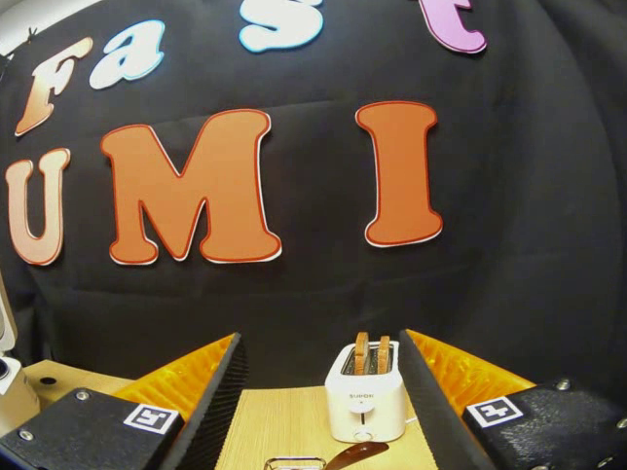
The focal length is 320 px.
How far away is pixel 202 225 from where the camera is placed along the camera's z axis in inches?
20.60

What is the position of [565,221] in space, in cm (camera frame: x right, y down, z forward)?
(58.5, -1.4, 55.4)

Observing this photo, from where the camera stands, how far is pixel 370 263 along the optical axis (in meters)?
0.549

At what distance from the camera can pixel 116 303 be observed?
529 mm

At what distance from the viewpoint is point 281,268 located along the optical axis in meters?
0.540

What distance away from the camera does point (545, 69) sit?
0.528 m

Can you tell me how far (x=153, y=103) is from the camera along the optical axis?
1.663 feet

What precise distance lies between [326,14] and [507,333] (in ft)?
2.958

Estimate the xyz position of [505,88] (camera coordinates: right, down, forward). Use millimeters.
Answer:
(442, -363, 535)

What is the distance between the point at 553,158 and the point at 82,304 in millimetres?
1117

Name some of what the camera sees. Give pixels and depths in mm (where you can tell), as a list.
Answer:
- desk (263, 435)
- white toaster (366, 405): 390 mm
- wooden spoon (326, 466)

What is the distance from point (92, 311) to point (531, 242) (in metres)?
0.949

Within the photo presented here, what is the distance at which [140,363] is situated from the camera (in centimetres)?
54.6

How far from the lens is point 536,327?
0.579 m

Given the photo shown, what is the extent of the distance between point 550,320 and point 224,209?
792 millimetres
